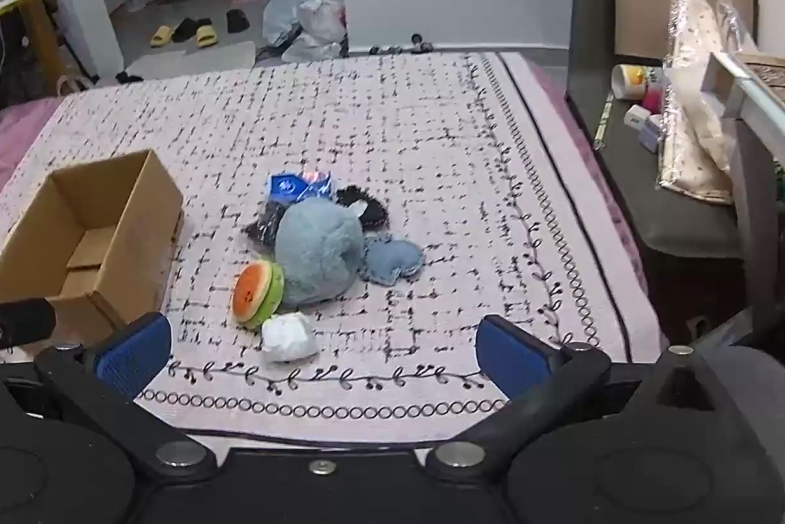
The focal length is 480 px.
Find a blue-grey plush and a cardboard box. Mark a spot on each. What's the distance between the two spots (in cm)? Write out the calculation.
Blue-grey plush: at (320, 238), depth ≈ 40.4 cm
Cardboard box: at (90, 246), depth ≈ 52.4 cm
Difference across the image ≈ 27.8 cm
Depth difference = 52.4 - 40.4 = 12.0 cm
Distance = √(difference across the image² + depth difference²) = √(27.8² + 12.0²) = 30.3 cm
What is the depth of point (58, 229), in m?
0.502
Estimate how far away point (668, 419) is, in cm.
5.3
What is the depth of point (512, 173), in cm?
53.3
